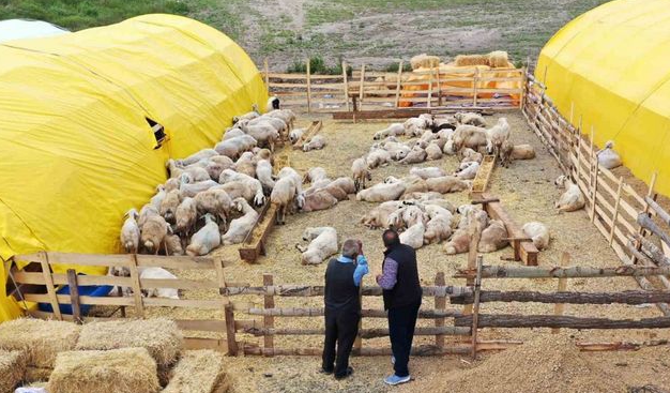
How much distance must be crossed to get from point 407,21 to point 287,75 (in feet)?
74.2

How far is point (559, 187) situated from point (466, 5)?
39.4 m

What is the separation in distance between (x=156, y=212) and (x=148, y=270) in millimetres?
2237

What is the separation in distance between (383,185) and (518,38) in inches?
1078

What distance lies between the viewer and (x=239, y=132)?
1769 cm

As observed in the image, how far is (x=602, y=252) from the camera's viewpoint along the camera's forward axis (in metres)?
11.0

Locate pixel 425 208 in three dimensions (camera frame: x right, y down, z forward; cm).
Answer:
(190, 25, 1258)

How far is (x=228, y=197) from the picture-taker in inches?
503

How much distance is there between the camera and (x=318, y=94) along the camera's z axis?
26.8m

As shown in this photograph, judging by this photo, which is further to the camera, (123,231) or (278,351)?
(123,231)

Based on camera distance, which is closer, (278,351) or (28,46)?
(278,351)

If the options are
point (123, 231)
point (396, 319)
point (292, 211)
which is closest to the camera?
point (396, 319)

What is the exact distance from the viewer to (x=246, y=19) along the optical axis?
45106 mm

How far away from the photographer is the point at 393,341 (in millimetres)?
7651

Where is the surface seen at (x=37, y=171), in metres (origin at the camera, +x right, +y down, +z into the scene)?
(-5.15, -0.43, 10.40)

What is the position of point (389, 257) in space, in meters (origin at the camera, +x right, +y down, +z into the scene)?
(0.66, 0.74, 7.29)

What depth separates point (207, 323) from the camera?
8.47 meters

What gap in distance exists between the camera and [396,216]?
1229cm

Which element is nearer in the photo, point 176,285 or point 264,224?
point 176,285

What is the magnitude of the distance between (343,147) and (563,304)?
11719 millimetres

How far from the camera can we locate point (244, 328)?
8369mm

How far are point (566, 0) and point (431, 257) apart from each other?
45206mm

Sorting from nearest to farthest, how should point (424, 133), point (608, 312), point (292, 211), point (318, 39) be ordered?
point (608, 312)
point (292, 211)
point (424, 133)
point (318, 39)
